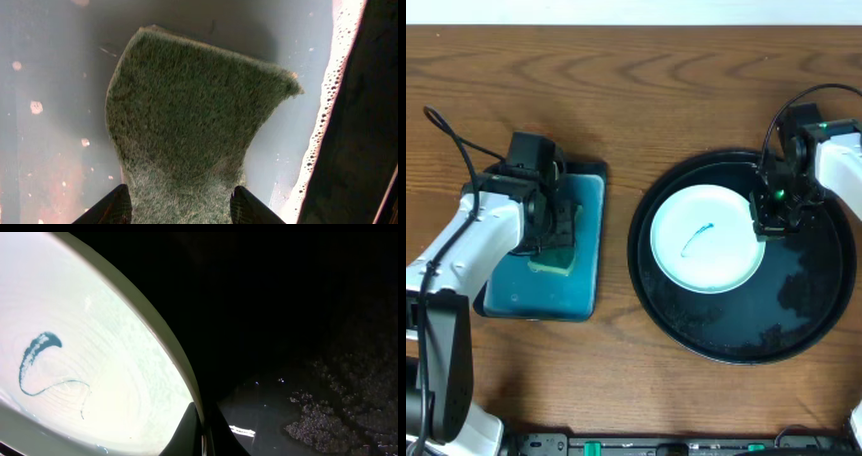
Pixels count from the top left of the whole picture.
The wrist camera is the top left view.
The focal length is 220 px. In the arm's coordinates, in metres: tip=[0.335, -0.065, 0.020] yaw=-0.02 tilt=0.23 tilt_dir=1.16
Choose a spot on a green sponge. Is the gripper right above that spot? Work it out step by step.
Green sponge: pixel (192, 112)
Spot straight below the gripper: (178, 195)
Error right in the picture ≈ 0.005 m
Error up in the picture ≈ 0.036 m
Picture right, in the arm's axes = (cos(yaw), sin(yaw)) = (cos(-0.02), sin(-0.02)) = (1.000, -0.020)
Picture up, in the arm's axes = (-sin(yaw), cos(yaw)) = (0.020, 1.000)
Move = error right · picture right + error up · picture up = 0.005 · (1.000, -0.020) + 0.036 · (0.020, 1.000) = (0.006, 0.036) m
Target = tip + move = (0.335, -0.065) + (0.006, 0.036) = (0.341, -0.029) m
Distance to move = √(0.006² + 0.036²) = 0.036 m
Lined up (within 0.02 m)? 0.036 ≥ 0.02, so no
